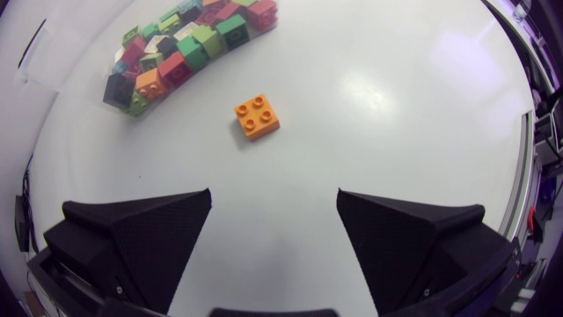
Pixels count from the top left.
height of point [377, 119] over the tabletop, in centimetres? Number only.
0.0
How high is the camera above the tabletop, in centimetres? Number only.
18.0
